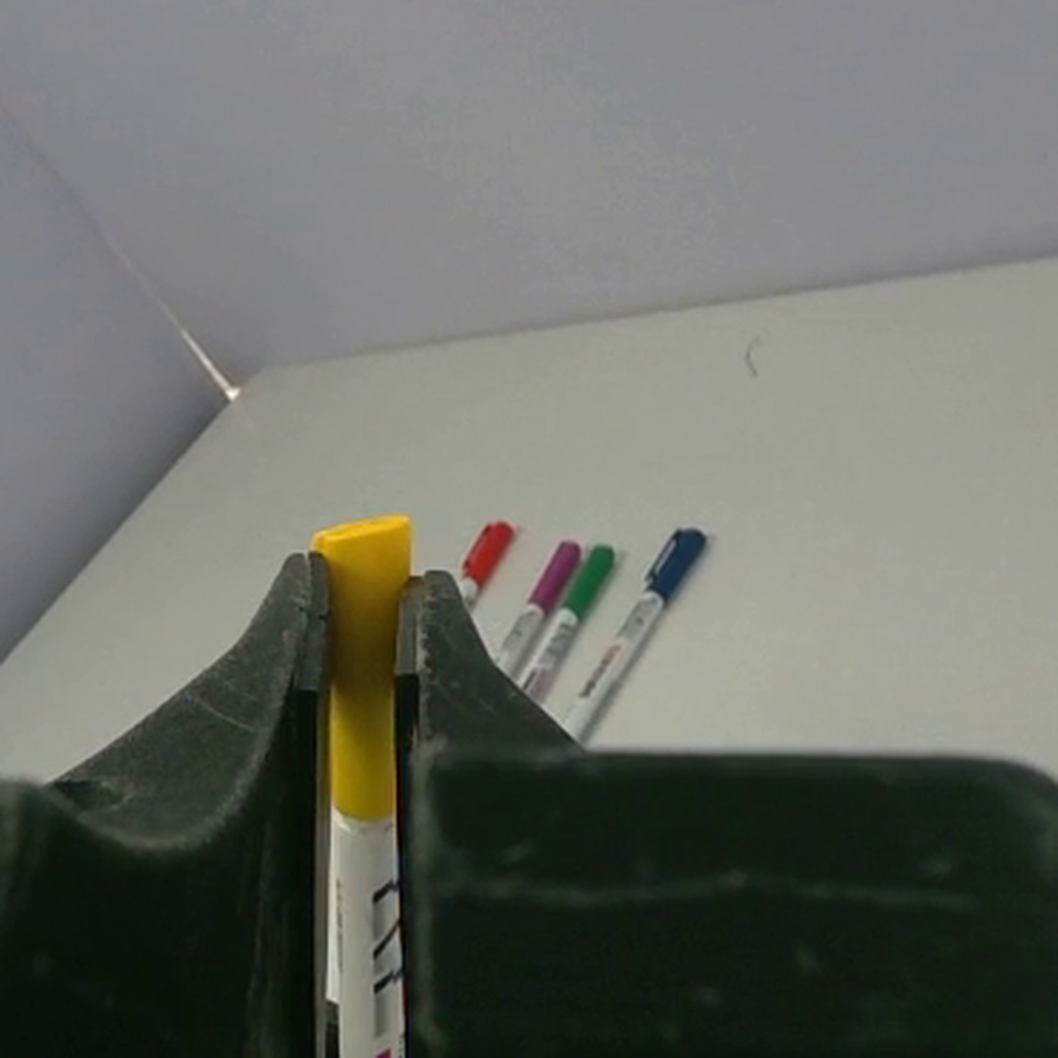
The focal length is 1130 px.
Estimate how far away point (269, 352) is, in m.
0.955
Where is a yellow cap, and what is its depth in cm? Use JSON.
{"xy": [366, 554], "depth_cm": 14.1}
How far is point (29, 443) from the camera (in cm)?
89.1
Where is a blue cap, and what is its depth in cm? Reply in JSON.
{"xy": [688, 546], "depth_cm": 52.2}
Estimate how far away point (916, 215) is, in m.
0.582
